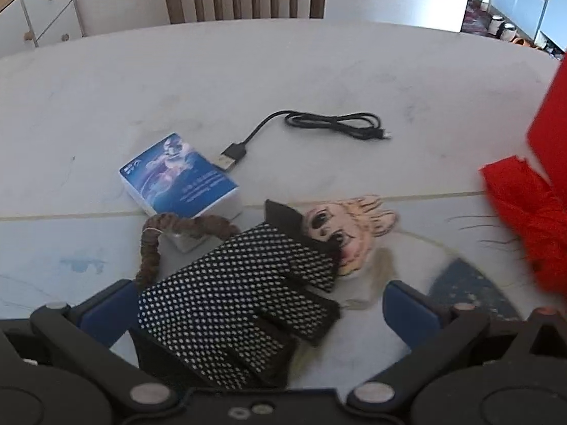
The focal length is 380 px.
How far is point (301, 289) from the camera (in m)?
0.202
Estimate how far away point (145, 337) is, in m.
0.184
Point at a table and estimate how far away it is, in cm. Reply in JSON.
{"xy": [67, 113], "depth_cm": 34.1}
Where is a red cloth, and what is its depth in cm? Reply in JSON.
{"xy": [541, 231], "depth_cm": 20.1}
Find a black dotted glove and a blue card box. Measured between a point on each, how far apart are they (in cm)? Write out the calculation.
Black dotted glove: pixel (243, 309), depth ≈ 19.5 cm
Blue card box: pixel (180, 182), depth ≈ 24.0 cm
Difference in the image plane ≈ 8.1 cm
Depth difference = 24.0 - 19.5 = 4.5 cm
Total distance = √(difference in the image plane² + depth difference²) = √(8.1² + 4.5²) = 9.3 cm
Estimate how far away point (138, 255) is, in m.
0.237
